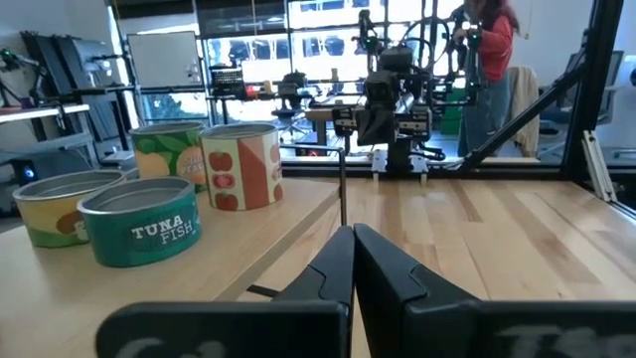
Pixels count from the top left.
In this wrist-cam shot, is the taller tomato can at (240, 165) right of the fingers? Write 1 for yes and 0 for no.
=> 0
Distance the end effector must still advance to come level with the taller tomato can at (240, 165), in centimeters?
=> About 12.9 centimeters
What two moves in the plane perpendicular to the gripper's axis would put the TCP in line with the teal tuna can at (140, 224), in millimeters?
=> Left: 108 millimeters, down: 25 millimeters
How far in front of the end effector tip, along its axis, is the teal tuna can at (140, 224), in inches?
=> About 2.3 inches
